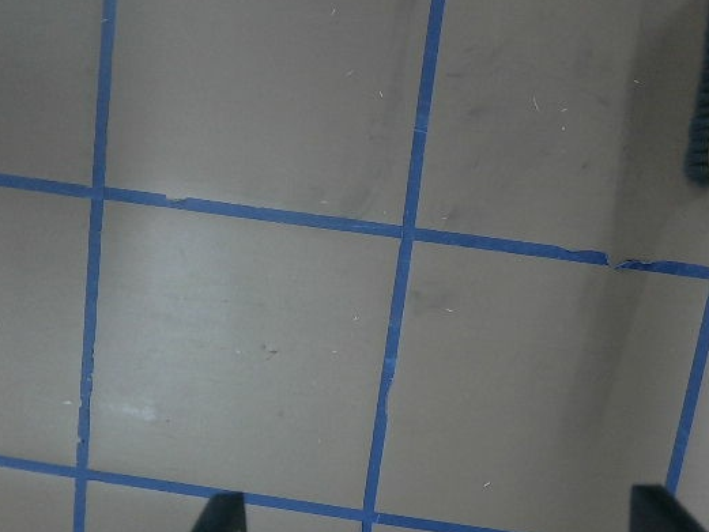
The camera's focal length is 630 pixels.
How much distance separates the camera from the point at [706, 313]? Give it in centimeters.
The depth is 47.1 cm.
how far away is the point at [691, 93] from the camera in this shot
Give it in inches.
Its depth is about 17.6 in.
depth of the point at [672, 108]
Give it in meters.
0.451 m or so.
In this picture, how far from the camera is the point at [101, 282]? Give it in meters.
0.516 m from the camera.
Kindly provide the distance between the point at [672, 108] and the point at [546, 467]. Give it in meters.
About 0.293 m, straight-line.
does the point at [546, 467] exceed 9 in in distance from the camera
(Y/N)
Y
